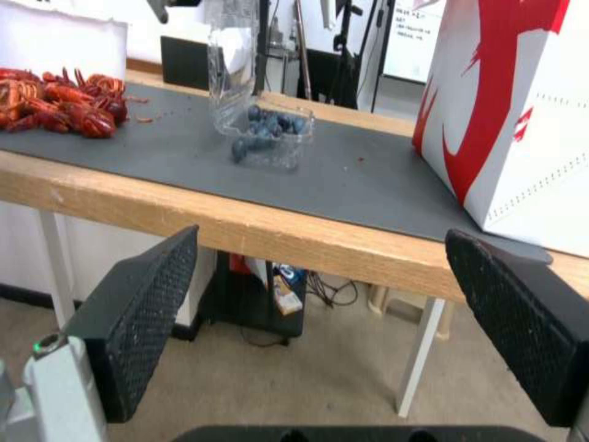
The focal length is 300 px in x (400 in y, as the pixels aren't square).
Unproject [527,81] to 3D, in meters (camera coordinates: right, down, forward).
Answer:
(0.188, -0.086, 0.237)

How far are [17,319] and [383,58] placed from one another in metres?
2.530

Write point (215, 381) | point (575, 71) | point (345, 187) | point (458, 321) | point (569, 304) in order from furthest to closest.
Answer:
point (458, 321) → point (215, 381) → point (345, 187) → point (575, 71) → point (569, 304)

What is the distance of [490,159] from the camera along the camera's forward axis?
272mm

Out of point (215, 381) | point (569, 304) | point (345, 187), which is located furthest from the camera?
point (215, 381)

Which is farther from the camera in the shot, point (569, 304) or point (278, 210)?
point (278, 210)

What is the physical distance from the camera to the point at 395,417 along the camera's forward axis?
1060 mm

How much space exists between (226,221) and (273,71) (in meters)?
1.729

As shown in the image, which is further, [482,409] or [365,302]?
[365,302]

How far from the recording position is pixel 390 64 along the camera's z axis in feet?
8.033

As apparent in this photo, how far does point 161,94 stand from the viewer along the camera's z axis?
57.4cm

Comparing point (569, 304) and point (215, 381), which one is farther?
point (215, 381)

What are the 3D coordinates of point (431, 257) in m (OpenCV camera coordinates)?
(0.105, 0.020, 0.229)

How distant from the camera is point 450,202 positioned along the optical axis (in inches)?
12.94

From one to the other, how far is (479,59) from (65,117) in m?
0.441

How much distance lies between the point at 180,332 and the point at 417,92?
2.590 metres

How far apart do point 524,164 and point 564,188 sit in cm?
3.9

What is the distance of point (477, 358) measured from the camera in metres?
1.325

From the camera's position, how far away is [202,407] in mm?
983

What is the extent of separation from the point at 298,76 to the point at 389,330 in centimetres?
190.7

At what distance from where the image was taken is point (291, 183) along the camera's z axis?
1.007ft

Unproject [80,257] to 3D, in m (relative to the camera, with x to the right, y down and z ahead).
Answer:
(-0.814, 0.097, 1.119)

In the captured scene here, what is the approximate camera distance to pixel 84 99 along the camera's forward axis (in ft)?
1.196
